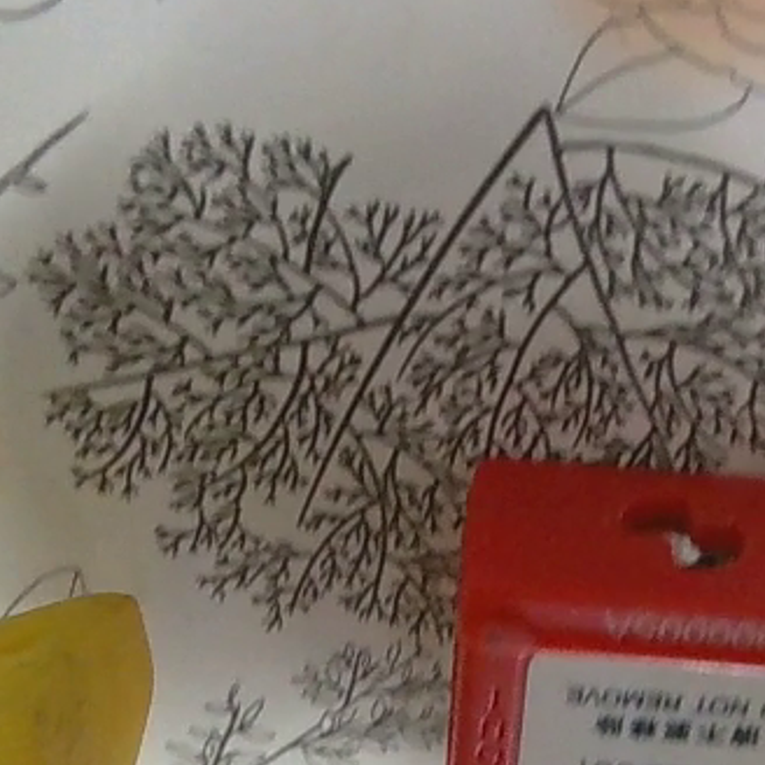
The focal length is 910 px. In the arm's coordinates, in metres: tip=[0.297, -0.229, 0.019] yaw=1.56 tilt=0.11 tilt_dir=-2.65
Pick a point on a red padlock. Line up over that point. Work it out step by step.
Red padlock: pixel (677, 672)
Where the gripper would land: (491, 632)
Error right in the image ~ 0.017 m
Error up in the image ~ 0.009 m, after correcting for the viewing angle (in raw pixels, the point is below the landing spot)
Image right, in the arm's axes = (cos(yaw), sin(yaw)) = (cos(1.56), sin(1.56)) = (0.011, 1.000)
Image up, in the arm's axes = (-sin(yaw), cos(yaw)) = (-1.000, 0.011)
Move = error right * image right + error up * image up = 0.017 * (0.011, 1.000) + 0.009 * (-1.000, 0.011) = (-0.009, 0.017) m
New position = tip + move = (0.297, -0.229) + (-0.009, 0.017) = (0.288, -0.212) m
Length of the move = sqrt((-0.009)**2 + 0.017**2) = 0.019 m
Lined up before the move (within 0.02 m)? 0.019 < 0.02, so yes
